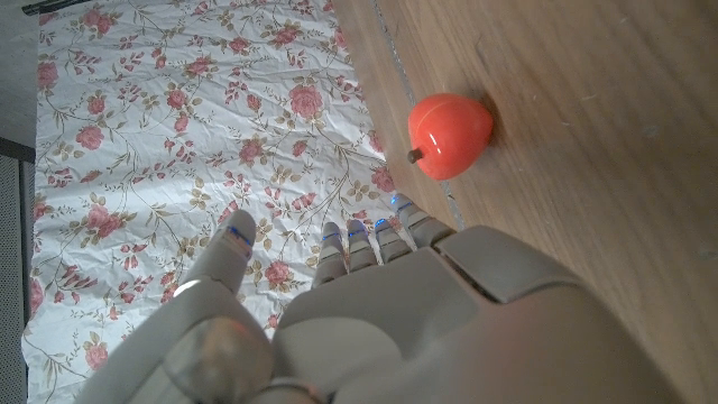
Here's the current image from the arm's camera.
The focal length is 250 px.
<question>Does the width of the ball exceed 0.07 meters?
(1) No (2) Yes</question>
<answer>(1) No</answer>
